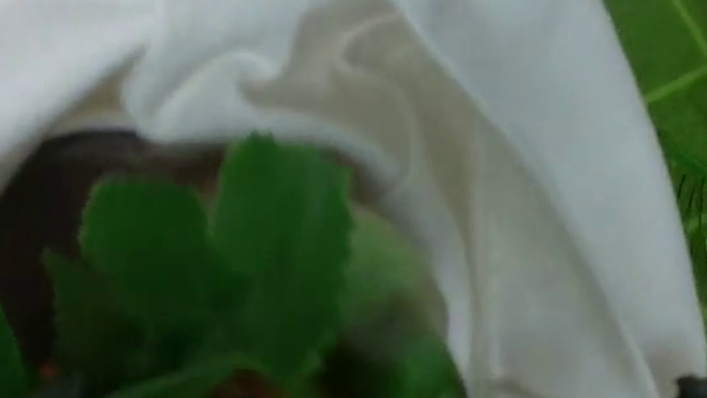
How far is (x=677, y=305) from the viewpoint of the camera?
178mm

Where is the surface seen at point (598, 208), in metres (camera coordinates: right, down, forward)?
(0.037, 0.001, 0.178)

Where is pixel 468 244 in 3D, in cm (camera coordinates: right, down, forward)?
(1.7, 0.7, 17.2)

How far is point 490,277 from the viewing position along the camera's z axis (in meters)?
0.169

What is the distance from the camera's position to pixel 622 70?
0.624ft

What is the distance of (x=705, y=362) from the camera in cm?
17.8

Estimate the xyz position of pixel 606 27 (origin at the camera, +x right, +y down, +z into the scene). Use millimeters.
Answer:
(41, -28, 192)

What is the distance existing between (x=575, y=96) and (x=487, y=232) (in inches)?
1.11

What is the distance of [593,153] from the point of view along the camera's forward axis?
0.594ft

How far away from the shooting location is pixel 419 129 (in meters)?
0.176

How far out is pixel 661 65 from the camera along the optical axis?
0.365 metres

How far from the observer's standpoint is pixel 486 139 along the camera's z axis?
172mm

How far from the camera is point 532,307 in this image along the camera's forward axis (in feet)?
0.552
